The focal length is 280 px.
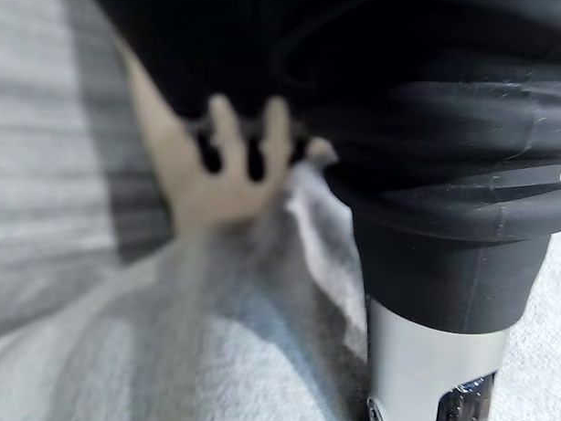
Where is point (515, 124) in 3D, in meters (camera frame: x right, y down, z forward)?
(0.046, -0.017, 0.056)

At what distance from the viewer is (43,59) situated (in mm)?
394

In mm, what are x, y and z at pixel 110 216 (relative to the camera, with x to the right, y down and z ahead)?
(-217, 9, 373)

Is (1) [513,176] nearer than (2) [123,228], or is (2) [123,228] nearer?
(1) [513,176]

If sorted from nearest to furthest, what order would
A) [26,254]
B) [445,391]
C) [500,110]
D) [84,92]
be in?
[500,110] → [445,391] → [26,254] → [84,92]

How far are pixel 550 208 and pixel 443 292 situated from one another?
2.9cm

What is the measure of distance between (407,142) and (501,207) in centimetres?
2.4

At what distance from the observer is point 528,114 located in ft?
0.184

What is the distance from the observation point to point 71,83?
40.9 cm

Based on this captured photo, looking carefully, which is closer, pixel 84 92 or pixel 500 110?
pixel 500 110

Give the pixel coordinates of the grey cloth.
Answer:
(174, 360)

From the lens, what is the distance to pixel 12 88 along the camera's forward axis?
353 millimetres

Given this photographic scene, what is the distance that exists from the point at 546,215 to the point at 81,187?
431 mm

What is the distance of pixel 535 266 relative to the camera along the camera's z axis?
0.069 metres

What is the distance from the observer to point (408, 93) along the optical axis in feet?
0.201

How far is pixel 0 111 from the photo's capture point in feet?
1.099

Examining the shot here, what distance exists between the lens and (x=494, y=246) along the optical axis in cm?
6.4

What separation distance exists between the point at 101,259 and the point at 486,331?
0.385 meters
